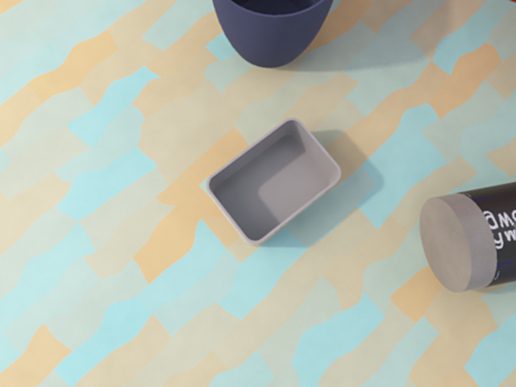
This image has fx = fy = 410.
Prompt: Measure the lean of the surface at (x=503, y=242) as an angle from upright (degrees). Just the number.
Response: 81

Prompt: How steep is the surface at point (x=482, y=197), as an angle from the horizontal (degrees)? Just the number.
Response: 50

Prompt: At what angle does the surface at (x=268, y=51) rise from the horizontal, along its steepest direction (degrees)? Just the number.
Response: 83

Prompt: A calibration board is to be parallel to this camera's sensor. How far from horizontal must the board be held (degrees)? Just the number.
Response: 11

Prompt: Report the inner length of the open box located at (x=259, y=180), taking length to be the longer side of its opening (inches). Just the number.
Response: 3

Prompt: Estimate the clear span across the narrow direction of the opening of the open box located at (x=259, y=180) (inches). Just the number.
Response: 2

